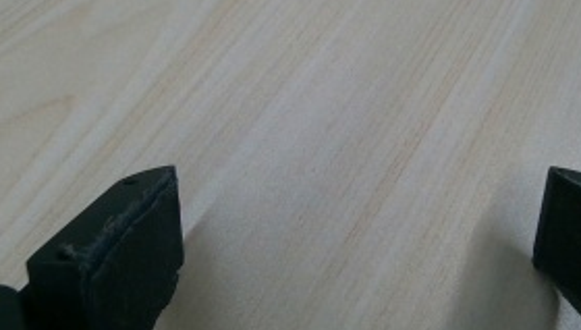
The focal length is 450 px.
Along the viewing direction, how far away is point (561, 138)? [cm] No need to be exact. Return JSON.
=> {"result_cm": 11}
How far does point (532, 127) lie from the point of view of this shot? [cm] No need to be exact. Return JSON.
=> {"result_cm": 12}
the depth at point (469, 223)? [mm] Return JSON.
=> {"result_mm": 104}
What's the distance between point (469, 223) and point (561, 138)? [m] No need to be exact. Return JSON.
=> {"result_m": 0.04}
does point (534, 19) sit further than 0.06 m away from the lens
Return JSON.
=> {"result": true}
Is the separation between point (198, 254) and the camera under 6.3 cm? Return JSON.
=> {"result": false}
